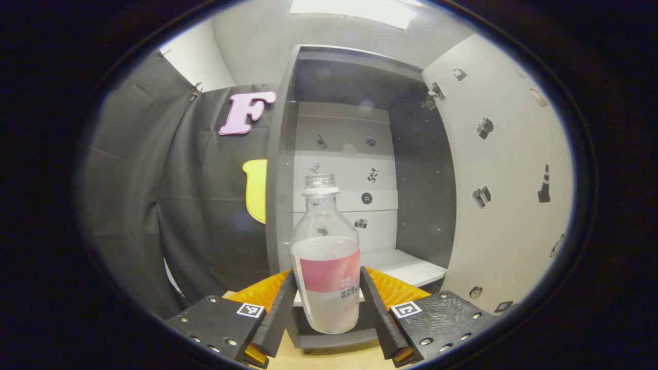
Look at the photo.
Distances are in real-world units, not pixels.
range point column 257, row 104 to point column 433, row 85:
92.6 centimetres
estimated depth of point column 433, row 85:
30.0 centimetres
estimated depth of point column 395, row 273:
34.4 centimetres
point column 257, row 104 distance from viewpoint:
81.7 centimetres
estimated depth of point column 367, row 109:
61.3 centimetres
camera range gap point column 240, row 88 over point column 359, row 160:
25.0 centimetres
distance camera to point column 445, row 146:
32.4 centimetres
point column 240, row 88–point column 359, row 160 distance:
101.9 centimetres
